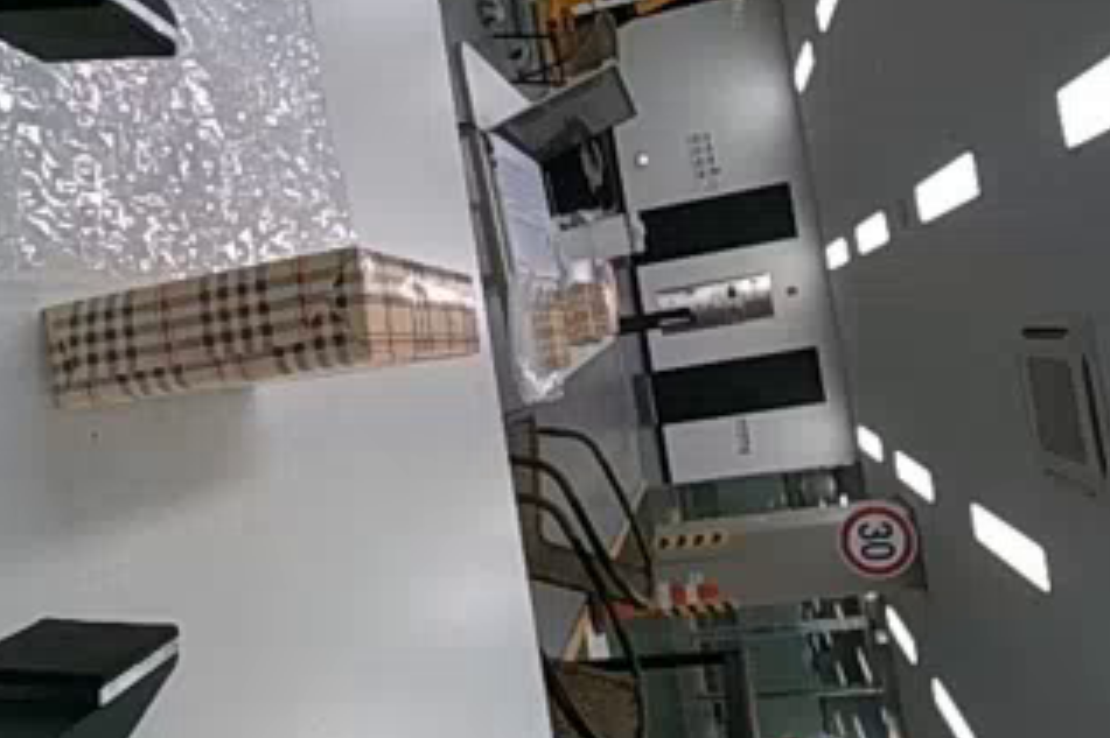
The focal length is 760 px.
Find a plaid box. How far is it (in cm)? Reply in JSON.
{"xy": [215, 334], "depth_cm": 21.6}
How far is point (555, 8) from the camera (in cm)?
648.1
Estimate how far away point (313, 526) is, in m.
0.372
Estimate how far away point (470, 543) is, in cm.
56.4
